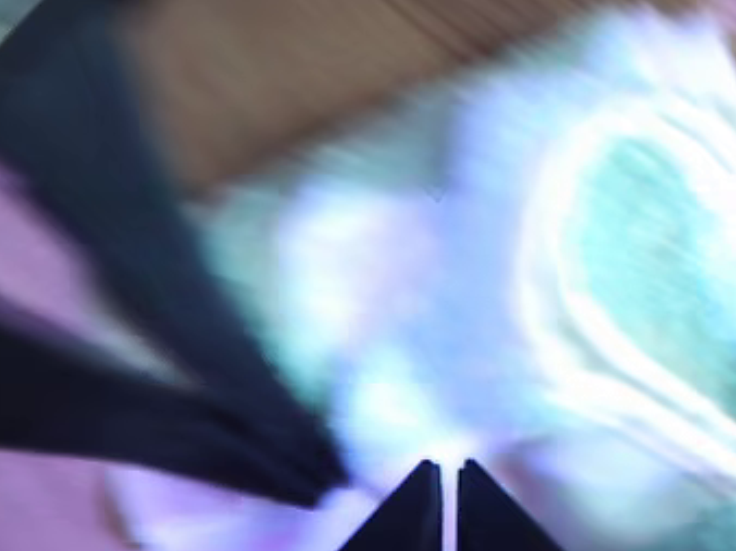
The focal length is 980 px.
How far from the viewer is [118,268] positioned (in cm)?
13.7

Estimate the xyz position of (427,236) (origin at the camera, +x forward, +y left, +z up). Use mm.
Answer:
(155, -9, 6)

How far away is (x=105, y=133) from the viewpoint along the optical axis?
130mm

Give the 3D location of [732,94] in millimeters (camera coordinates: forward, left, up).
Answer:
(148, -56, 28)

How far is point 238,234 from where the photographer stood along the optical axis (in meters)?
0.17

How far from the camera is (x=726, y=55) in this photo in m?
0.15

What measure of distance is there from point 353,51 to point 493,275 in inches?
2.27

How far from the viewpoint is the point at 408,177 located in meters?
0.16

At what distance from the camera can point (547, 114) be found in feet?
0.49

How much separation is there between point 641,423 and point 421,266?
0.04 metres

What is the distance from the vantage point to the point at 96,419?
14.1cm

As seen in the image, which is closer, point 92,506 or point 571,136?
point 571,136

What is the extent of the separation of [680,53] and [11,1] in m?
0.10

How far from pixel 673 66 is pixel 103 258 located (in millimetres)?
89

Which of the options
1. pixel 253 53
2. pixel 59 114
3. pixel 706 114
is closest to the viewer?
pixel 59 114

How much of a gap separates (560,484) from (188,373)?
5.6 cm

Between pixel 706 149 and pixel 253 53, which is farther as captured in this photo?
pixel 253 53

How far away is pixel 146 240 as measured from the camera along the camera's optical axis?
0.14 metres

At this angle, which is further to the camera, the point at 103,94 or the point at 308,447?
the point at 308,447

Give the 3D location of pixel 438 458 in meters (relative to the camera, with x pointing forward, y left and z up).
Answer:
(0.148, -0.011, -0.028)

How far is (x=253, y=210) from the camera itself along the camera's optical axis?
170mm

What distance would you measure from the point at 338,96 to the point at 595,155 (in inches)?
2.24

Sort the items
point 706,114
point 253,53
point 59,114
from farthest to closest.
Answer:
point 253,53 > point 706,114 > point 59,114
